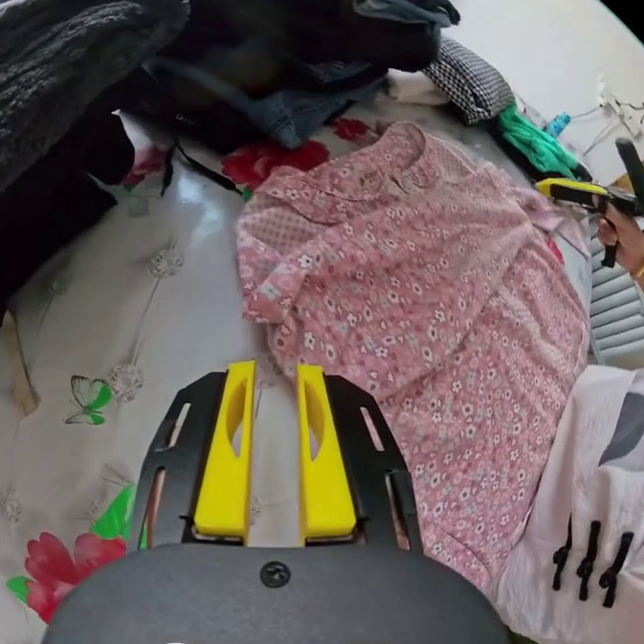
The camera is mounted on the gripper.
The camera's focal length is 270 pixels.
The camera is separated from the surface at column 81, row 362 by 203 mm.
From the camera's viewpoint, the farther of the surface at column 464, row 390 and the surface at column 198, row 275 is the surface at column 464, row 390.
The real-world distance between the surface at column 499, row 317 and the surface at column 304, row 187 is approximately 329 mm.
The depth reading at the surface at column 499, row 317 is 370 mm.
